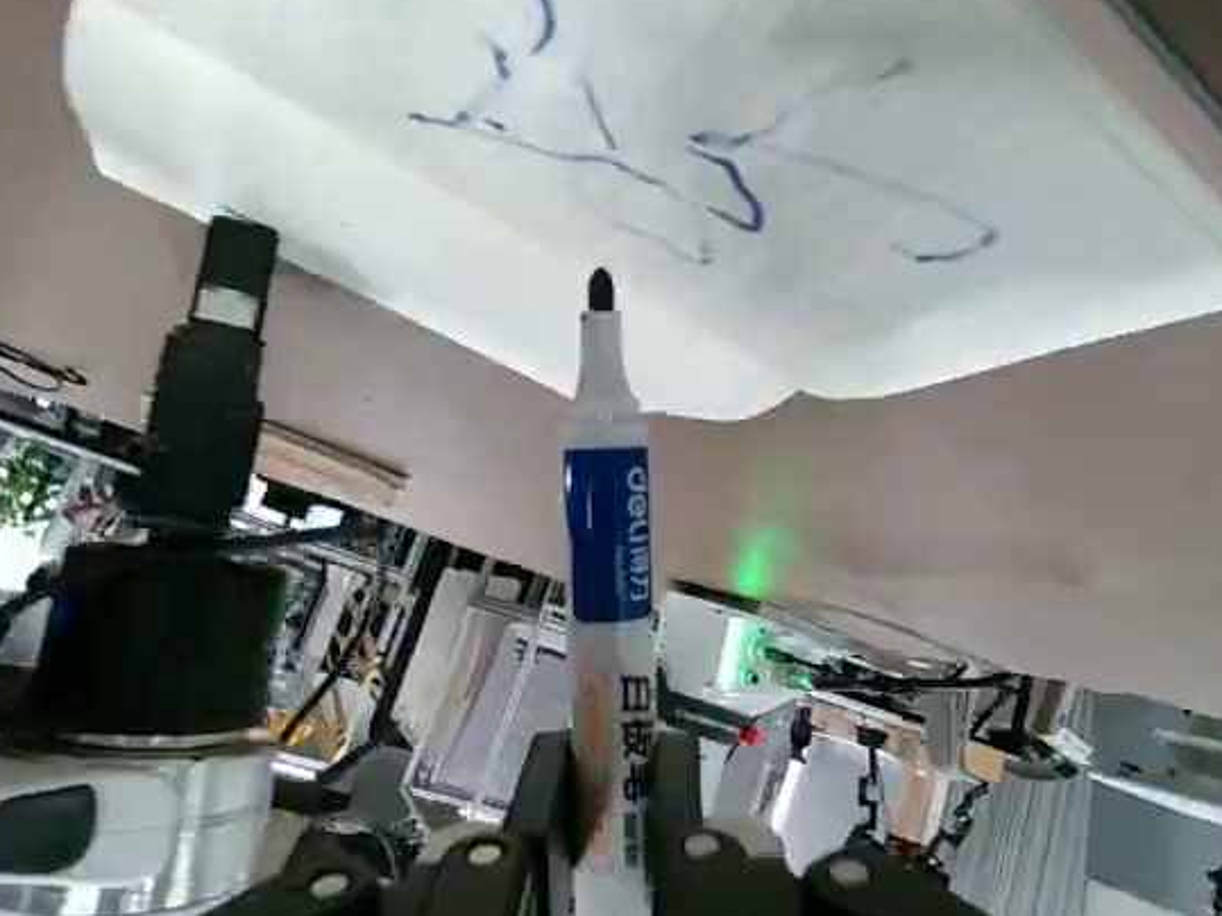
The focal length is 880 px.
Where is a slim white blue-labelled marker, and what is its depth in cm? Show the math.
Location: (608, 477)
Edges: (567, 635), (651, 633)
Apparent span = √((651 - 567)² + (635 - 633)²) = 84 px
Physical span ≈ 1.3 cm
Depth = focal length · physical span / apparent span = 880 · 1.3 / 84 = 13.6 cm
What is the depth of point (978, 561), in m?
0.458
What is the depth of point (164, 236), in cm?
36.5
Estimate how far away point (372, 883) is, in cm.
10.6
